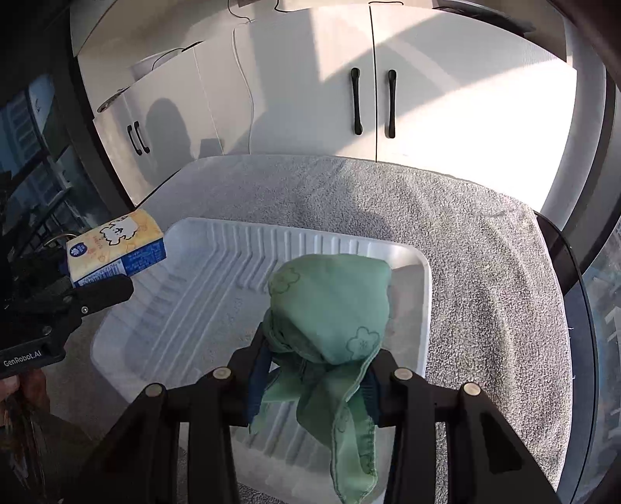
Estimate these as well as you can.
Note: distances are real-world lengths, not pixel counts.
The vector from pixel (382, 138) to pixel (430, 138) has a length of 8.9 centimeters.
The vector from pixel (250, 246) to pixel (304, 363) has a length of 16.1 centimeters.
The vector from pixel (301, 69) to pixel (236, 244) has a length of 34.8 centimeters.
In terms of distance to the camera, between pixel (250, 246) and pixel (304, 363) the larger belongs to pixel (250, 246).
In this image, the depth of pixel (317, 190) is roughly 30.1 centimeters.
In this image, the depth of pixel (301, 69) is roughly 31.7 centimeters.
